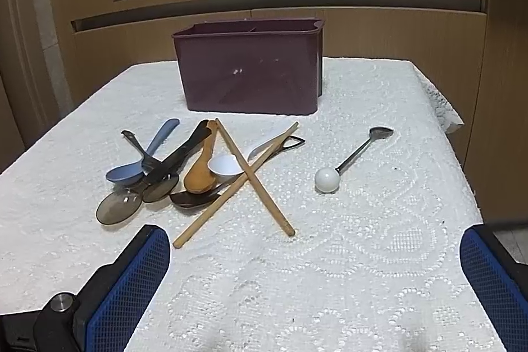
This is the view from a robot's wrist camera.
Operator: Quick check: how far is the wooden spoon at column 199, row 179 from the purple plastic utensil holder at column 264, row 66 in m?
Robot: Roughly 0.162 metres in a straight line.
